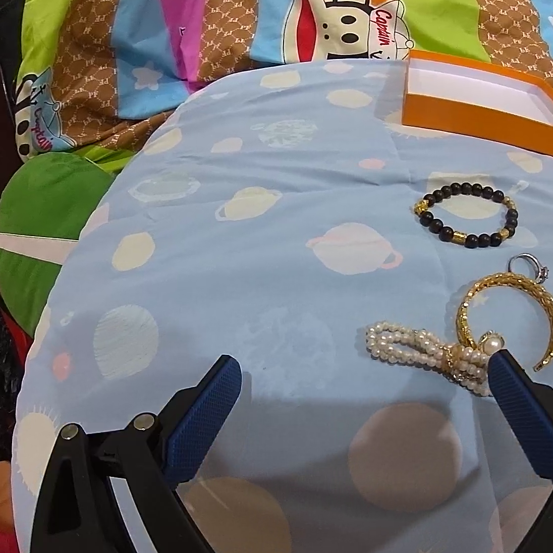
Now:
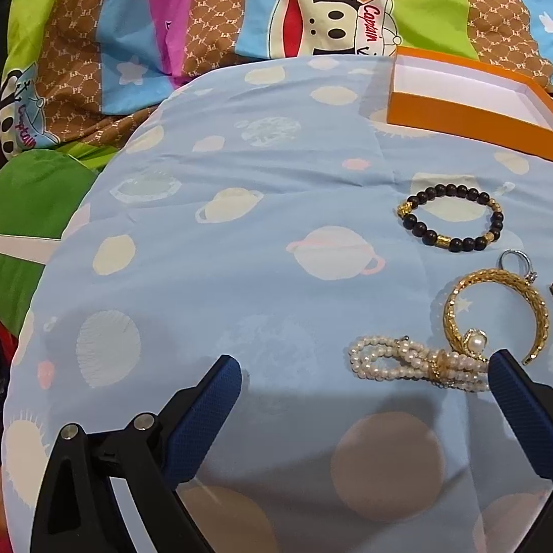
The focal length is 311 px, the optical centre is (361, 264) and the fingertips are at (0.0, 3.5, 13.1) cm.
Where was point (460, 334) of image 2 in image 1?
[474, 337]
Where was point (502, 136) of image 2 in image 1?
[515, 136]
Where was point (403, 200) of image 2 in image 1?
[419, 198]
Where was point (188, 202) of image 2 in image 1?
[208, 201]
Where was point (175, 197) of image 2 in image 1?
[194, 196]
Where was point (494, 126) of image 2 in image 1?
[507, 126]
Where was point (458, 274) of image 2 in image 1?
[472, 275]
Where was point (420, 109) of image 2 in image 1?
[434, 111]
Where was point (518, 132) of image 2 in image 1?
[531, 132]
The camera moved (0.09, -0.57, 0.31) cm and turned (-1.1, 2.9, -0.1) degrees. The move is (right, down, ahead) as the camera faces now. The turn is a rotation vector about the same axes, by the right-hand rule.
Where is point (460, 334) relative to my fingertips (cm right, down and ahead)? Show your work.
Match in image 1: (474, 337)
Lens distortion: small
With the camera's turn undone = (474, 337) rotated by (1.1, -2.9, 0.1) degrees = (456, 330)
Disparity in x = 456 − 460 = -4 px, too small to triangulate
Estimated depth ≈ 14.2 cm
Right of the camera ≈ 4.8 cm
Down from the camera ≈ 3.4 cm
From the fingertips = (right, down, depth) − fingertips = (4.8, 3.4, 14.2) − (0.0, 3.5, 13.1) = (4.8, -0.1, 1.1) cm
Between the fingers? maybe
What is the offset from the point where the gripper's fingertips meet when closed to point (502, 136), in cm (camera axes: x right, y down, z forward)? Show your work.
Match in image 1: (515, 136)
Lens distortion: too large to triangulate
Estimated depth ≈ 24.6 cm
Right of the camera ≈ 12.9 cm
Down from the camera ≈ -11.7 cm
From the fingertips = (right, down, depth) − fingertips = (12.9, -11.7, 24.6) − (0.0, 3.5, 13.1) = (12.9, -15.2, 11.5) cm
Between the fingers? no
